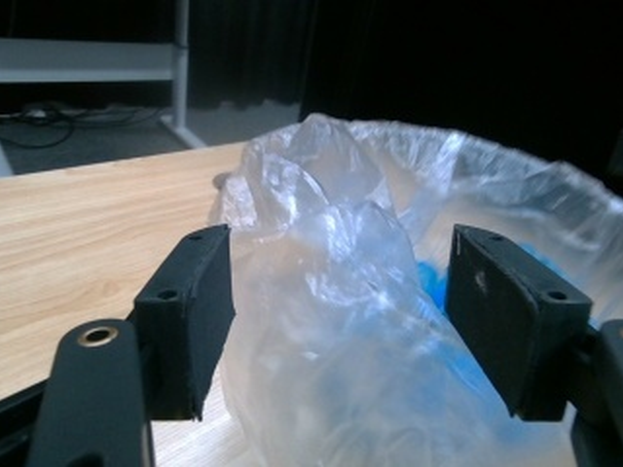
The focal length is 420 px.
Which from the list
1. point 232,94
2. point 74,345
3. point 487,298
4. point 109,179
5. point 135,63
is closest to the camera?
point 74,345

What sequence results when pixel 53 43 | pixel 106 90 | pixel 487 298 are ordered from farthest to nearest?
1. pixel 106 90
2. pixel 53 43
3. pixel 487 298

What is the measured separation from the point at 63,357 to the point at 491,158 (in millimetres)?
215

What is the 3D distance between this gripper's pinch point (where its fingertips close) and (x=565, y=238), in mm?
157

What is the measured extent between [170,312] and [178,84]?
1891mm

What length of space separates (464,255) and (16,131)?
6.378ft

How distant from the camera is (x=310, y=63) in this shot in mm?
1490

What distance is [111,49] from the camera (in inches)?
61.38

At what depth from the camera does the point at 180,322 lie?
0.069 meters

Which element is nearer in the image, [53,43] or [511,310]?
[511,310]

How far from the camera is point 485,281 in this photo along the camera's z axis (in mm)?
87

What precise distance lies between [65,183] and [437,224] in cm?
34.1

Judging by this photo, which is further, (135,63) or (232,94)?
(232,94)

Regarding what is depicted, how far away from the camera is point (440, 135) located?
0.223 metres

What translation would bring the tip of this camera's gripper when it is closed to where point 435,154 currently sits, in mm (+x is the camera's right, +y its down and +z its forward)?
(58, -49, 109)

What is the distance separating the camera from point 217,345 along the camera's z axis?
3.50 inches

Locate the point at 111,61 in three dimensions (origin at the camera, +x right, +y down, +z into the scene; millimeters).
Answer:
(-759, -655, 1574)

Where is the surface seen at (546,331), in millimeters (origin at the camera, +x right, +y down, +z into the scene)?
(38, 16, 70)

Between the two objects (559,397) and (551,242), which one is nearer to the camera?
(559,397)

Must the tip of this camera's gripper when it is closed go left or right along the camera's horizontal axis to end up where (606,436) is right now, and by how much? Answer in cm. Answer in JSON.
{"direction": "right", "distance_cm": 3.7}

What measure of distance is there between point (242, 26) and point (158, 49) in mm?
545

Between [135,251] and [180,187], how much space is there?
0.109 m

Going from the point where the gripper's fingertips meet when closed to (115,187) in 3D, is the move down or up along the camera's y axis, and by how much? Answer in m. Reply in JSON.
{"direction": "up", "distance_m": 0.052}

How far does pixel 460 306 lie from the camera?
99 millimetres

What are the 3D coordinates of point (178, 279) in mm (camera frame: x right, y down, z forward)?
(-24, 8, 75)

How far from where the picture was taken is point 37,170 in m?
1.423

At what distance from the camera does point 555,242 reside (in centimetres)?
21.7
